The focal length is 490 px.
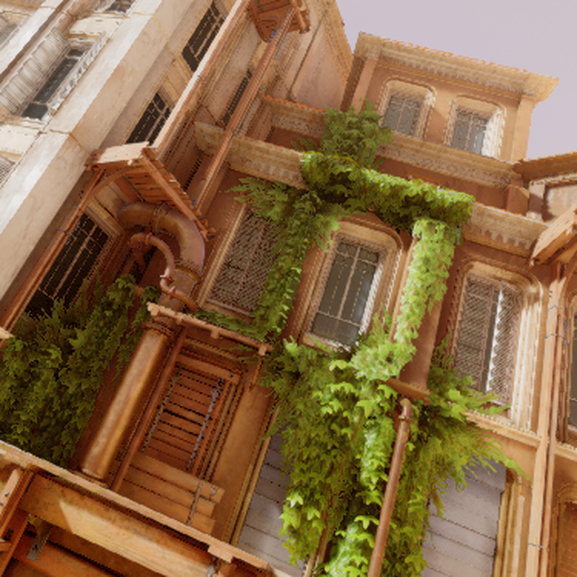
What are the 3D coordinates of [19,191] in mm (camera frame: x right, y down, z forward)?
(-4947, -1782, 8344)

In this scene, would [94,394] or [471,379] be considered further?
[471,379]

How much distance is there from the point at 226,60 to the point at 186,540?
508 inches

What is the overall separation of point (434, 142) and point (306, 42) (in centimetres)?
615

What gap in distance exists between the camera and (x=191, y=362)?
9.69 meters

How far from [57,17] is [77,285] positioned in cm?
681

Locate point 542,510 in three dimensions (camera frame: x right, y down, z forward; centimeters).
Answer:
(425, 377, 942)

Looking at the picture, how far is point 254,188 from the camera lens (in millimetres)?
11795

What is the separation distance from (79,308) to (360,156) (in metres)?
9.57

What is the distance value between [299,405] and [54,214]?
5.85 meters

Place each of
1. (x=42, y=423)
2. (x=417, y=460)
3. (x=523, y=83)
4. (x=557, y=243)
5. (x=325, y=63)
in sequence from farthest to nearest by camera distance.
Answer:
(x=325, y=63) > (x=523, y=83) > (x=557, y=243) > (x=417, y=460) > (x=42, y=423)

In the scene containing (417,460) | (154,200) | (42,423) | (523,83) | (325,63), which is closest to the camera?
(42,423)

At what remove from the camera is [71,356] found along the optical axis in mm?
8888

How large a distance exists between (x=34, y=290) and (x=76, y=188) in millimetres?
2299

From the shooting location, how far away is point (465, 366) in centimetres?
1083

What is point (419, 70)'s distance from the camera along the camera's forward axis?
17.2 m

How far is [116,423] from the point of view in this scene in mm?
8217

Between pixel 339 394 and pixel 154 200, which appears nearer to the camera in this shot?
pixel 339 394

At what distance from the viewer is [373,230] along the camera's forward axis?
11.8m

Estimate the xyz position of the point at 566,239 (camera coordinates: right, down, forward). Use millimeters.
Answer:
(5473, -1023, 10813)

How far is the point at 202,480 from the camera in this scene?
348 inches

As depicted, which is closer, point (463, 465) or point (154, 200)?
point (463, 465)

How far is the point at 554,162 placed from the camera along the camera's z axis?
14.8m
